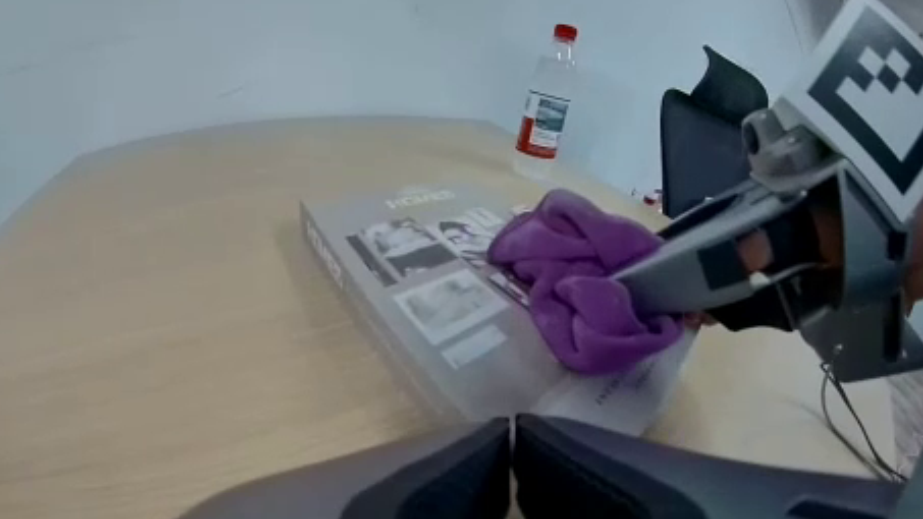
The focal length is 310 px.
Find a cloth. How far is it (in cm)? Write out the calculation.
Pixel: (561, 249)
Edge pixels: (535, 320), (656, 236)
Span in pixels = √((656 − 535)² + (320 − 236)²) = 147 px
True span ≈ 7.9 cm
Distance from the camera = focal length × true span / span in pixels = 310 × 7.9 / 147 = 16.7 cm
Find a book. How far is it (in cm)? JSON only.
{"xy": [404, 255], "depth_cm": 18.6}
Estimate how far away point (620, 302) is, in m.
0.141
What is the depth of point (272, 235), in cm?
23.3
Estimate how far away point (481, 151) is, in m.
0.561
